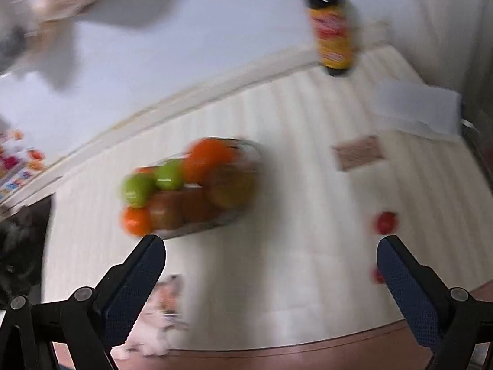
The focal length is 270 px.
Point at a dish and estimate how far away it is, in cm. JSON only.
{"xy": [228, 221], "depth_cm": 38.6}
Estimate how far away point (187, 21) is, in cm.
40.6
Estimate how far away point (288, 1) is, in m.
0.408
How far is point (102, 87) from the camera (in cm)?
47.1
